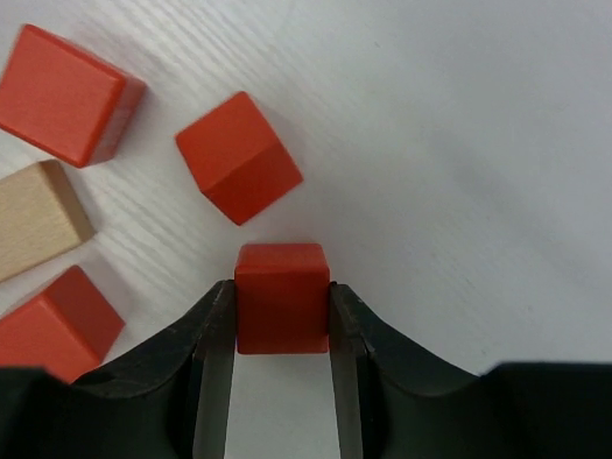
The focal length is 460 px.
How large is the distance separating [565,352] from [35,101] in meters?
0.216

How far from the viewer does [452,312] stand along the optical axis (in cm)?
18.5

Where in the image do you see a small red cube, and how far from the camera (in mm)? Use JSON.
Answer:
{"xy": [282, 294], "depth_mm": 141}

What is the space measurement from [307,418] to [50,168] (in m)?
0.136

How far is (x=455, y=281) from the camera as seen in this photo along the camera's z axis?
182 millimetres

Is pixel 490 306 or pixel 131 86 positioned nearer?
pixel 131 86

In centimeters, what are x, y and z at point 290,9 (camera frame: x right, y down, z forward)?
(-0.5, -7.3, 15.1)

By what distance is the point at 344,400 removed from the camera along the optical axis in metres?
0.107

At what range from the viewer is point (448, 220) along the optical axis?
0.577 feet

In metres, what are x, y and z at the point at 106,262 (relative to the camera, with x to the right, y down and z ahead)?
(-0.072, 0.012, 0.163)

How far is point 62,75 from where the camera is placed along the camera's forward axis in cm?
12.1

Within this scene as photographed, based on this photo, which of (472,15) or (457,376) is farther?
(472,15)

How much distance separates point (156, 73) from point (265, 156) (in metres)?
0.047

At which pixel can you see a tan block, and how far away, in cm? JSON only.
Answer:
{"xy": [0, 234], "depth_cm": 14.2}

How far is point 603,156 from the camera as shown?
17.8 cm

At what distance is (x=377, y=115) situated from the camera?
0.163 meters

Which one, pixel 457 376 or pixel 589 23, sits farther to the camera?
pixel 589 23

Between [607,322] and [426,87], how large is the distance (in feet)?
0.411

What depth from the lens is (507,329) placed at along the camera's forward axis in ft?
0.624
